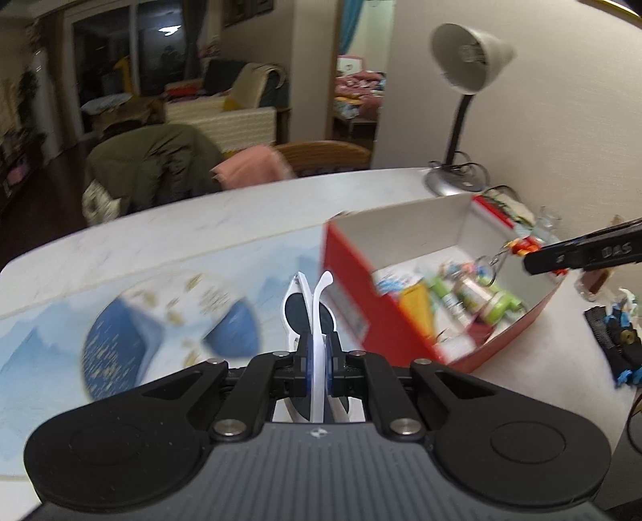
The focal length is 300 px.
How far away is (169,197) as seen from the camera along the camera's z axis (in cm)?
109.3

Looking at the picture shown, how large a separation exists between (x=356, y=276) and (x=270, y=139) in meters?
1.879

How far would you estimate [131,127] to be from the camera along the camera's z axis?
248.8 cm

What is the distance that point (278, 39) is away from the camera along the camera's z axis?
1795 mm

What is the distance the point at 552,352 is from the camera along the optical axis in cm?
34.3

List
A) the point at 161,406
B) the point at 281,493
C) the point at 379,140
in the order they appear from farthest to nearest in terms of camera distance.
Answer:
the point at 379,140
the point at 161,406
the point at 281,493

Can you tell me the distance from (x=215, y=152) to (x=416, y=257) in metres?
0.888

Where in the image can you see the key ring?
[488, 265]

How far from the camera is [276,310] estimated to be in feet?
1.264

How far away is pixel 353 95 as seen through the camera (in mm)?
3334

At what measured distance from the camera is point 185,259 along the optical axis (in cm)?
44.5

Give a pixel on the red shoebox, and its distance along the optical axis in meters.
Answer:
(349, 297), 0.342 meters

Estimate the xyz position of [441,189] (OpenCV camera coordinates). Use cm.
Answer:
(29.6, -18.7, 66.2)

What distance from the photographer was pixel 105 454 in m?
0.042

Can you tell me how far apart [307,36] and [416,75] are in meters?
1.220

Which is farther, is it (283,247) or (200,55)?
(200,55)

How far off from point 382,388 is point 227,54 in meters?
4.264

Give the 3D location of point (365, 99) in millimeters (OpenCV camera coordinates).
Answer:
(576, -2034, 3216)

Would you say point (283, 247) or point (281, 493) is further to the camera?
point (283, 247)
